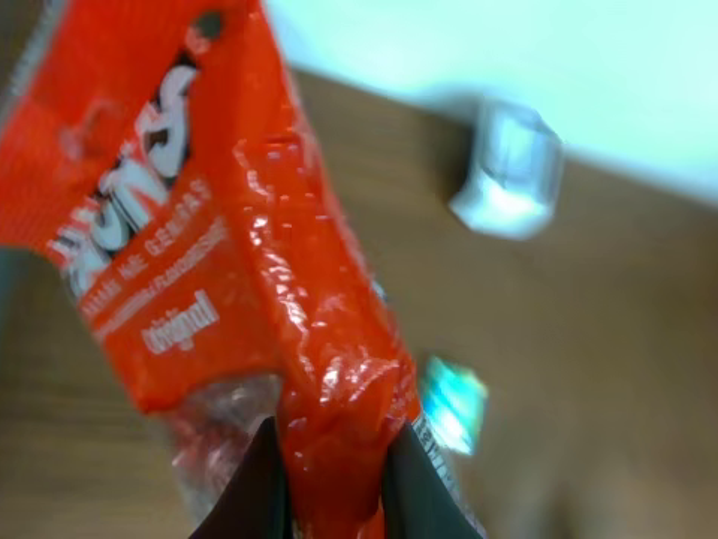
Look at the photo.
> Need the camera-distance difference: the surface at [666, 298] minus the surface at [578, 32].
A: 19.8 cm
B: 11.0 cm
A
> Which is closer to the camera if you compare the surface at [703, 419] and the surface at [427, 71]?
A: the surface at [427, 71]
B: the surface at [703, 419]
A
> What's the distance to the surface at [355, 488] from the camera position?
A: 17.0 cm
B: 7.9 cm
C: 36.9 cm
B
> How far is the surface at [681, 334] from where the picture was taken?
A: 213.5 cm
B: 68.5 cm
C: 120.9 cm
B
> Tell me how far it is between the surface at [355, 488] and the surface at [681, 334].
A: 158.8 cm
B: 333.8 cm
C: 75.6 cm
C
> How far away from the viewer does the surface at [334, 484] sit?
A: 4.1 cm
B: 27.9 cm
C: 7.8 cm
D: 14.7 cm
C
